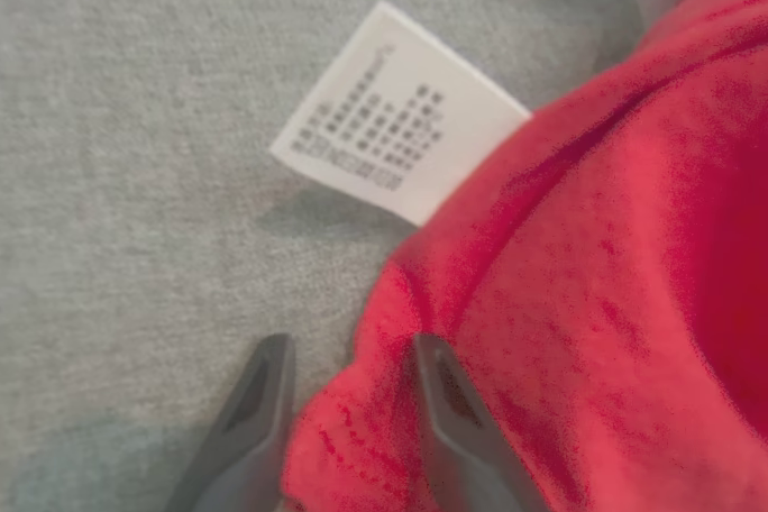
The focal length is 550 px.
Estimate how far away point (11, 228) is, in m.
0.082
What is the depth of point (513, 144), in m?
0.092
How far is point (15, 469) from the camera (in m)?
0.073
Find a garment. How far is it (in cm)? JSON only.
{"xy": [711, 309], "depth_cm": 9.6}
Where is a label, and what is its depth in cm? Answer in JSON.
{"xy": [399, 112], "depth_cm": 7.9}
